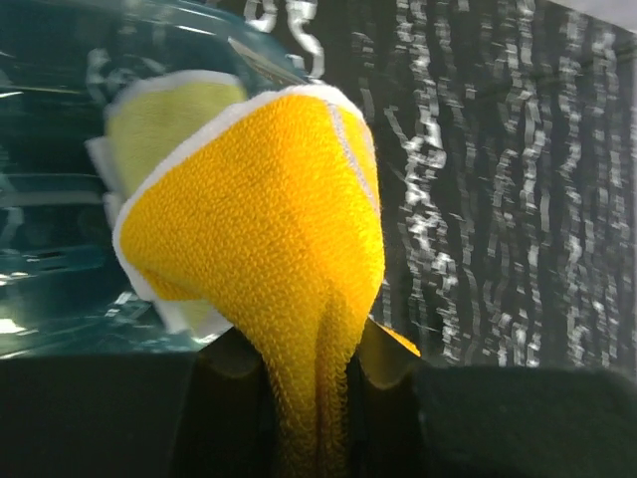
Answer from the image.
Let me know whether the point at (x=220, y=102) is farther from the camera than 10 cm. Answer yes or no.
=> yes
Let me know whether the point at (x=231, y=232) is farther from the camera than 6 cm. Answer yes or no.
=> yes
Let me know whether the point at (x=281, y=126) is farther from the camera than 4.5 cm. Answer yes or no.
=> yes
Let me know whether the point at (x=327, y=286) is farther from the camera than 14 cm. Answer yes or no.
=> no
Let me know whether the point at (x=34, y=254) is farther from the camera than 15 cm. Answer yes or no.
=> yes
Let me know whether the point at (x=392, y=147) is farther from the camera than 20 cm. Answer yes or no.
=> yes
